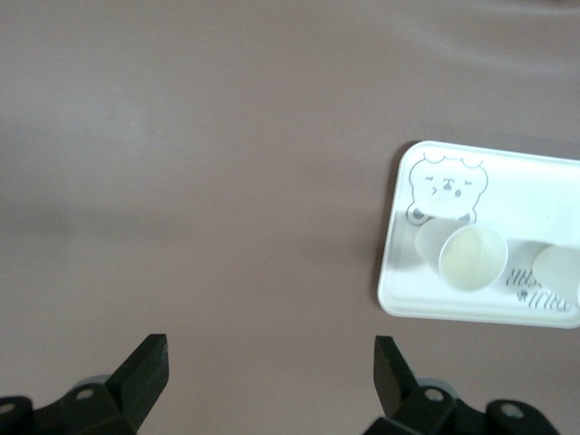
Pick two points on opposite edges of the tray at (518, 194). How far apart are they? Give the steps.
Actual size: about 22.7 cm
Opposite edges: (477, 320), (490, 150)
Apparent size = sqrt((490 - 477)^2 + (320 - 150)^2) = 170 px
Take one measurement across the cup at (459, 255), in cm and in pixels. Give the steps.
Actual size: about 7.4 cm
Opposite edges: (455, 288), (464, 224)
Apparent size = sqrt((464 - 455)^2 + (288 - 224)^2) = 65 px
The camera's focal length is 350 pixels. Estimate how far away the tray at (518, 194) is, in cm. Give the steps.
Depth = focal length * actual size / apparent size = 350 * 22.7 / 170 = 46.7 cm
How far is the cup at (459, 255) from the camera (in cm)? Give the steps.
Depth = focal length * actual size / apparent size = 350 * 7.4 / 65 = 39.8 cm
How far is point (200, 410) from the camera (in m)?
0.467
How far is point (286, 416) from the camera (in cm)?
48.0
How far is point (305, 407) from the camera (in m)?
0.479
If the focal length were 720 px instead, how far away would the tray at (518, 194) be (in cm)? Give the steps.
Depth = focal length * actual size / apparent size = 720 * 22.7 / 170 = 96.1 cm
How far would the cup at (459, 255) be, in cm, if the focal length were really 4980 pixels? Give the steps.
Depth = focal length * actual size / apparent size = 4980 * 7.4 / 65 = 567.0 cm
